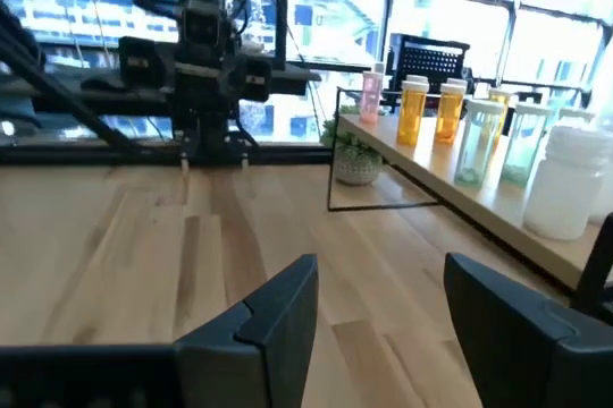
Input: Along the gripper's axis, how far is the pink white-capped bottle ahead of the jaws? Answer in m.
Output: roughly 0.379 metres
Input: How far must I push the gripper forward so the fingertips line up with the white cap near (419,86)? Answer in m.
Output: roughly 0.276 metres
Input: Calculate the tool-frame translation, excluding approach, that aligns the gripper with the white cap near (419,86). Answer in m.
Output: 0.054 metres to the right, then 0.038 metres up
